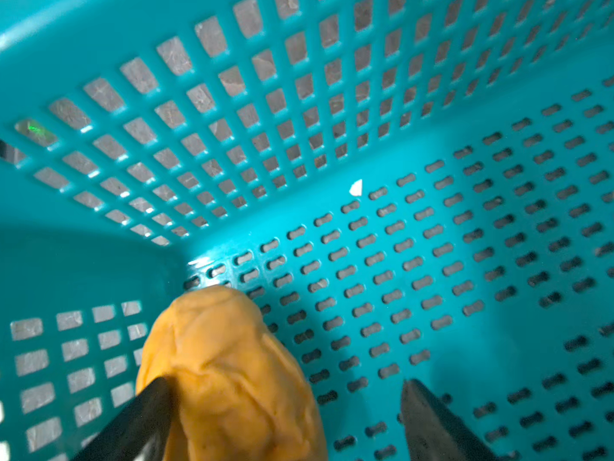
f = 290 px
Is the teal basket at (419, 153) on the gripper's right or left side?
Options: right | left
right
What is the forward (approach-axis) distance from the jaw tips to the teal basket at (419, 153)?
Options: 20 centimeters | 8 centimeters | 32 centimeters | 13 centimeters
8 centimeters
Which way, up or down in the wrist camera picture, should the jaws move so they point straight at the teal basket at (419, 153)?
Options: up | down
up
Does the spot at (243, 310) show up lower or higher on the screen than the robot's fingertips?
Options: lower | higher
higher
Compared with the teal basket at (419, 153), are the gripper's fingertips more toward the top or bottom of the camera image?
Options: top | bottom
bottom
